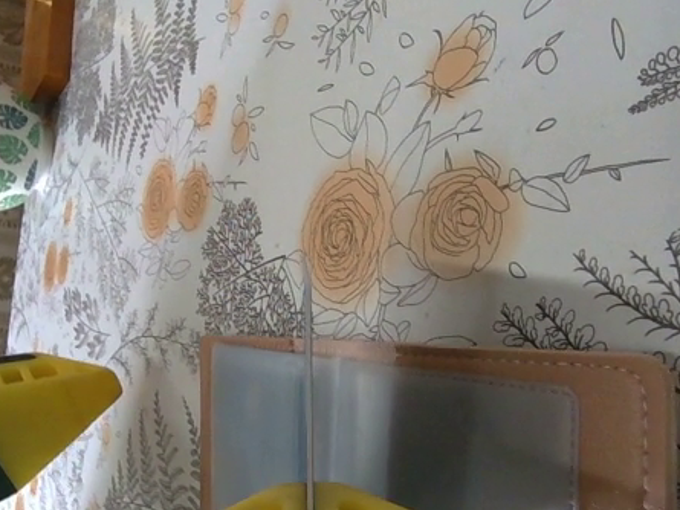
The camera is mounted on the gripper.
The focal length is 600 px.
In the depth comparison of pixel 463,151 and pixel 55,384, the closer one is pixel 463,151.
As for pixel 98,115 and pixel 367,391, the farther away is pixel 98,115.
The real-world distance between pixel 55,384 and pixel 367,391 is approximately 14.9 cm.
Pixel 425,506 has a depth from the camera of 13.3 cm.
Comparing pixel 200,336 and pixel 599,332, the more distant object is pixel 200,336.
In the real scene, pixel 425,506 and pixel 599,332 are separated by 5.6 cm, point to point.
The actual distance between pixel 463,151 and pixel 98,115 is close to 31.7 cm.
